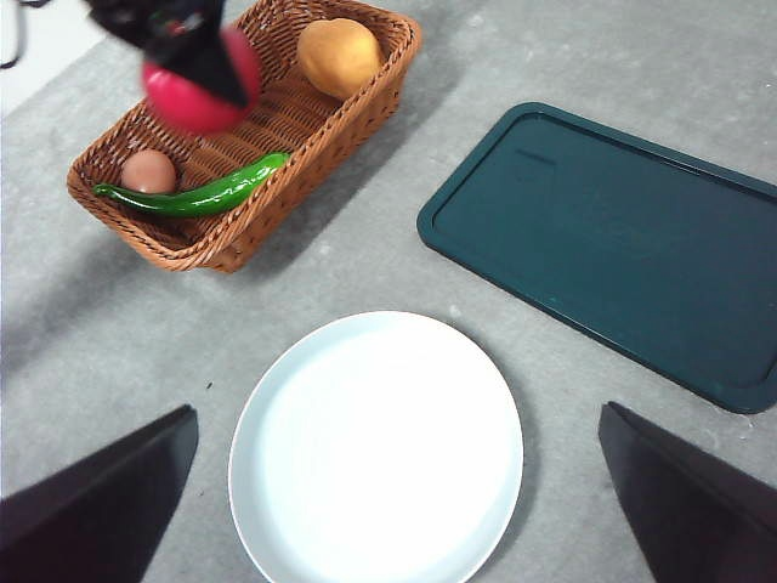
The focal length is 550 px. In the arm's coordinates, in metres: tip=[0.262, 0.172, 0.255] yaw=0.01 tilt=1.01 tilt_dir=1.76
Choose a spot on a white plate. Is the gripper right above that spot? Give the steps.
White plate: pixel (378, 451)
Spot straight below the gripper: (502, 574)
Offset right in the image ≈ -0.070 m
Offset up in the image ≈ 0.070 m
Image right, in the arm's axes = (cos(yaw), sin(yaw)) = (cos(0.01), sin(0.01)) = (1.000, 0.010)
Image up, in the arm's axes = (-sin(yaw), cos(yaw)) = (-0.010, 1.000)
Move = offset right × image right + offset up × image up = -0.070 × (1.000, 0.010) + 0.070 × (-0.010, 1.000) = (-0.071, 0.069) m
New position = tip + move = (0.262, 0.172) + (-0.071, 0.069) = (0.191, 0.241) m
Length of the move = √((-0.071)² + 0.069²) = 0.099 m
Lined up (within 0.02 m)? 0.099 ≥ 0.02, so no
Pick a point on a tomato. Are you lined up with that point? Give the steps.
Tomato: pixel (196, 91)
Spot straight below the gripper: (502, 574)
Offset right in the image ≈ -0.169 m
Offset up in the image ≈ 0.284 m
Image right, in the arm's axes = (cos(yaw), sin(yaw)) = (cos(0.01), sin(0.01)) = (1.000, 0.010)
Image up, in the arm's axes = (-sin(yaw), cos(yaw)) = (-0.010, 1.000)
Move = offset right × image right + offset up × image up = -0.169 × (1.000, 0.010) + 0.284 × (-0.010, 1.000) = (-0.172, 0.282) m
New position = tip + move = (0.262, 0.172) + (-0.172, 0.282) = (0.090, 0.454) m
Length of the move = √((-0.172)² + 0.282²) = 0.330 m
Lined up (within 0.02 m)? 0.330 ≥ 0.02, so no
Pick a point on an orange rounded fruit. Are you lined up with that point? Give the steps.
Orange rounded fruit: pixel (338, 55)
Spot straight below the gripper: (502, 574)
Offset right in the image ≈ -0.090 m
Offset up in the image ≈ 0.378 m
Image right, in the arm's axes = (cos(yaw), sin(yaw)) = (cos(0.01), sin(0.01)) = (1.000, 0.010)
Image up, in the arm's axes = (-sin(yaw), cos(yaw)) = (-0.010, 1.000)
Move = offset right × image right + offset up × image up = -0.090 × (1.000, 0.010) + 0.378 × (-0.010, 1.000) = (-0.094, 0.377) m
New position = tip + move = (0.262, 0.172) + (-0.094, 0.377) = (0.168, 0.549) m
Length of the move = √((-0.094)² + 0.377²) = 0.389 m
Lined up (within 0.02 m)? 0.389 ≥ 0.02, so no
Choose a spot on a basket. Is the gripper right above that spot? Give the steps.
Basket: pixel (329, 122)
Spot straight below the gripper: (502, 574)
Offset right in the image ≈ -0.095 m
Offset up in the image ≈ 0.305 m
Image right, in the arm's axes = (cos(yaw), sin(yaw)) = (cos(0.01), sin(0.01)) = (1.000, 0.010)
Image up, in the arm's axes = (-sin(yaw), cos(yaw)) = (-0.010, 1.000)
Move = offset right × image right + offset up × image up = -0.095 × (1.000, 0.010) + 0.305 × (-0.010, 1.000) = (-0.098, 0.304) m
New position = tip + move = (0.262, 0.172) + (-0.098, 0.304) = (0.164, 0.476) m
Length of the move = √((-0.098)² + 0.304²) = 0.319 m
Lined up (within 0.02 m)? 0.319 ≥ 0.02, so no
